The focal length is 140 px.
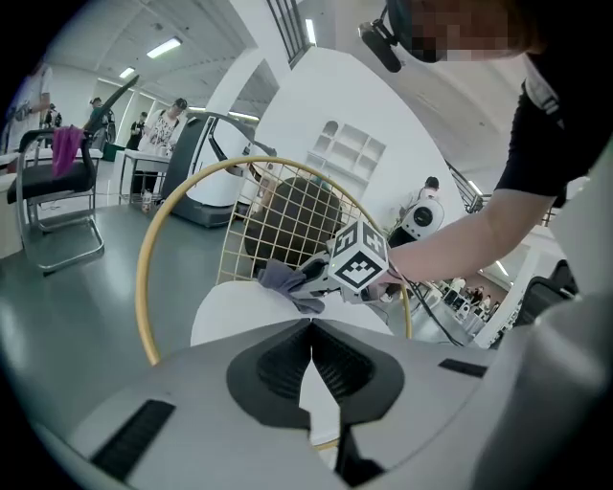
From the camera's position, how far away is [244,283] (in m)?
0.264

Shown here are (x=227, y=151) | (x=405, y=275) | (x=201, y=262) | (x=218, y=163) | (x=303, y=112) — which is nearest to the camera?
(x=218, y=163)

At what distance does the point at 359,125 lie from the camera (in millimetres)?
1777

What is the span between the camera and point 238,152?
1161mm

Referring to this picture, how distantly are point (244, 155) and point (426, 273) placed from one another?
5.585ft

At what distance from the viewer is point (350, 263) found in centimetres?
19.0

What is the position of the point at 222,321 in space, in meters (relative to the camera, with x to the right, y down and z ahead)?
(-0.120, 0.103, 0.169)

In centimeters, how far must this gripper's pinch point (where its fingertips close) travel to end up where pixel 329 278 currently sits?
13.3

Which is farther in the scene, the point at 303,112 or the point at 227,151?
the point at 303,112

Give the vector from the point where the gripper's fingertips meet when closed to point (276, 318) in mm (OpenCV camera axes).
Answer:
(-68, 76, 132)

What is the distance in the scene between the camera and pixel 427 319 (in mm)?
1856

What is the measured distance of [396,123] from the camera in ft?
5.610

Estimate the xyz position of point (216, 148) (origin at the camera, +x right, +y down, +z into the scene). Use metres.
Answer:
(-0.818, -0.865, 1.006)

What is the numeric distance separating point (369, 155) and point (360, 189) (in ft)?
1.816

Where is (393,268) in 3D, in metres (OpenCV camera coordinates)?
(0.146, 0.039, 0.232)

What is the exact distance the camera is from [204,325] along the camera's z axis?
0.143 m

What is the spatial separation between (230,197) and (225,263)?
783mm

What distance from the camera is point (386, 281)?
0.822 feet

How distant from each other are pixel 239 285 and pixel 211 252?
1.063 m

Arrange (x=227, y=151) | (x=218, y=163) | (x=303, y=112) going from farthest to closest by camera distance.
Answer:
(x=303, y=112)
(x=227, y=151)
(x=218, y=163)

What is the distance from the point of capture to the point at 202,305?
0.164 m

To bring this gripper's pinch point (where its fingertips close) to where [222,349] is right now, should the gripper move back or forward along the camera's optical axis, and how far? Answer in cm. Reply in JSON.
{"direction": "back", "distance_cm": 4.8}

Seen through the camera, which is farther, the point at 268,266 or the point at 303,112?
the point at 303,112

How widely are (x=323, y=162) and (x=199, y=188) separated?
5.398ft

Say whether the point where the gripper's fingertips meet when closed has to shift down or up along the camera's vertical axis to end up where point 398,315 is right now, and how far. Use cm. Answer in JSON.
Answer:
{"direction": "down", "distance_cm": 87.6}

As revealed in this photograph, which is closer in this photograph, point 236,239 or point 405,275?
point 405,275

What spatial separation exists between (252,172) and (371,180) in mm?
1692
